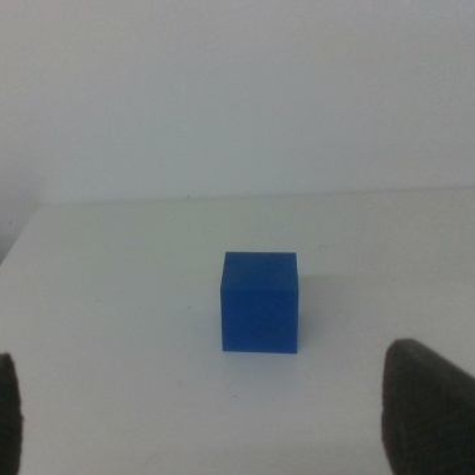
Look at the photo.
- Side of the blue cube with respect to the end effector: left or right?
- right
- gripper pushed 6 in where it points... still short of the blue cube?
- yes
